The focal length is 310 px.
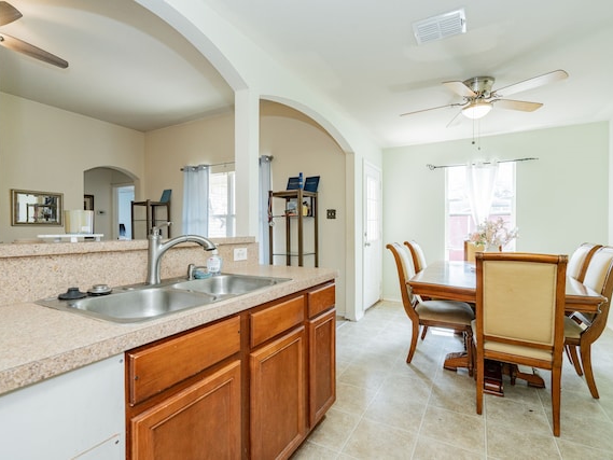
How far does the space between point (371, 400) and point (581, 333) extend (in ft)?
4.87

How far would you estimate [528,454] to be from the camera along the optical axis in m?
1.64

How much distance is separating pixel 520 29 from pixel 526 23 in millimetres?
70

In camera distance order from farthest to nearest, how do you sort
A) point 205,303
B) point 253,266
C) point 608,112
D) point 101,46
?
point 608,112 > point 101,46 > point 253,266 > point 205,303

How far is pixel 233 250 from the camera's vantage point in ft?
6.62

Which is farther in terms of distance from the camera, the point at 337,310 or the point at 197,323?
the point at 337,310

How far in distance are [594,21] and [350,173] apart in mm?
2383

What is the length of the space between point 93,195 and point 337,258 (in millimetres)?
5152

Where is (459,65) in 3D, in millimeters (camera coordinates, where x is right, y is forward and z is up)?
(1246, 2508, 1343)

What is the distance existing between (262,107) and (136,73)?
4.67ft

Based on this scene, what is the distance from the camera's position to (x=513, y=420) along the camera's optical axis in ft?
6.33

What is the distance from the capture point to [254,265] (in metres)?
2.13

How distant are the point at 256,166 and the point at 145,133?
3845 mm

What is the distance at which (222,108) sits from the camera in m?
4.04

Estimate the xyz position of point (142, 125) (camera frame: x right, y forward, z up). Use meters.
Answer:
(-2.53, 4.75, 1.61)

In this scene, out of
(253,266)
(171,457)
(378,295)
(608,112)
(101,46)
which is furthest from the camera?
(378,295)

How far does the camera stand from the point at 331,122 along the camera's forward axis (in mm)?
3291

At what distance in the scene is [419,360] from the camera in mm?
2778

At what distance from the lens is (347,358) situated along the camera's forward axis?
2.84m

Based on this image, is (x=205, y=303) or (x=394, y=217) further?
(x=394, y=217)

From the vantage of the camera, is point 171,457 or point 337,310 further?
point 337,310

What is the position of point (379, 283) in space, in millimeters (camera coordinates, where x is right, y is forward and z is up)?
(1159, 4877, -854)

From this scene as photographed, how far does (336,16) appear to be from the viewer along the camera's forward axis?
1949 millimetres
